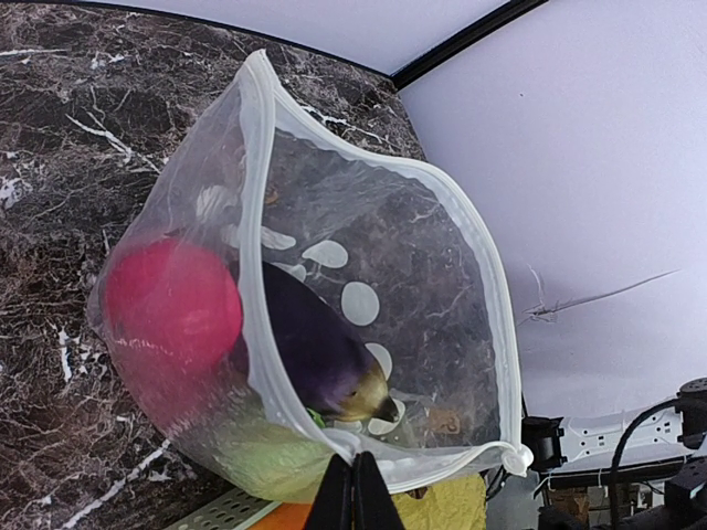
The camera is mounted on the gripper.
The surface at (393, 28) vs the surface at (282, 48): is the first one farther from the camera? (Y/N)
Y.

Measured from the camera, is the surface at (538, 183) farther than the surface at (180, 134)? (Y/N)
Y.

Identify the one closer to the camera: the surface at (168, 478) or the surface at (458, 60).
The surface at (168, 478).

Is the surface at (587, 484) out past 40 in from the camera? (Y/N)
N.

